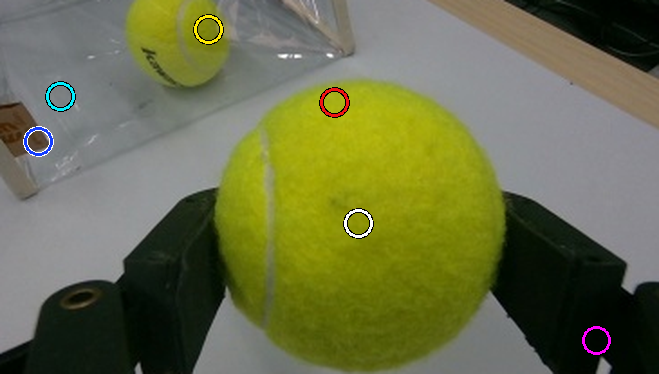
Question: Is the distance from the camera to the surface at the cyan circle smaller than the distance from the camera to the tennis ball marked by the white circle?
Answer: no

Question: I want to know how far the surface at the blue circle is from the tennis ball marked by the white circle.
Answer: 21.8 centimeters

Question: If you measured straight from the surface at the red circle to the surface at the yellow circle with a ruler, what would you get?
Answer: 20.3 centimeters

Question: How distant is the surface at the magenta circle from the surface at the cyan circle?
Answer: 33.0 centimeters

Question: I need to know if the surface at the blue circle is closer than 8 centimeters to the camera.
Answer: no

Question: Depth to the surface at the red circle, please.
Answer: 7.9 centimeters

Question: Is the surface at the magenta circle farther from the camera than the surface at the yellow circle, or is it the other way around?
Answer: the surface at the yellow circle

